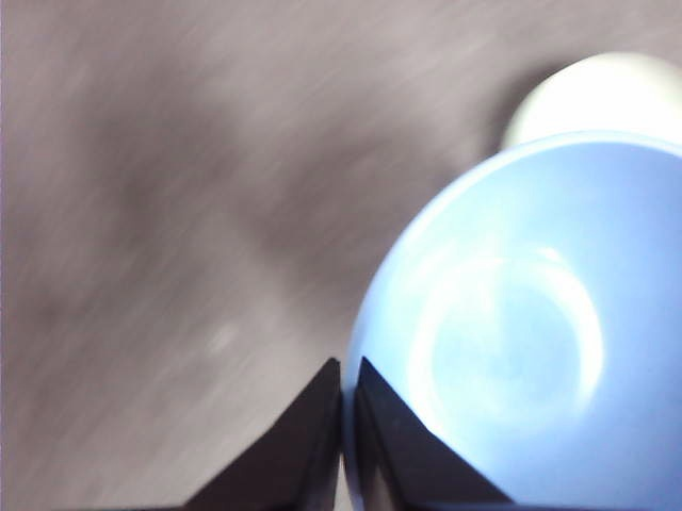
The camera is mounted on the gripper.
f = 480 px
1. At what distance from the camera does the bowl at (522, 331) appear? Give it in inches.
6.4 inches
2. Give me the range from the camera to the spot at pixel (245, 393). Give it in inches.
10.0 inches
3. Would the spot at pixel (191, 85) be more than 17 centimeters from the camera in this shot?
yes
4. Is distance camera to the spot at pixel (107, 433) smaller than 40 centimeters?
yes
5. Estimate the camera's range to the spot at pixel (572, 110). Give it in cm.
34.8 centimeters
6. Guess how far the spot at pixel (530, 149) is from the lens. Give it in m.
0.116 meters
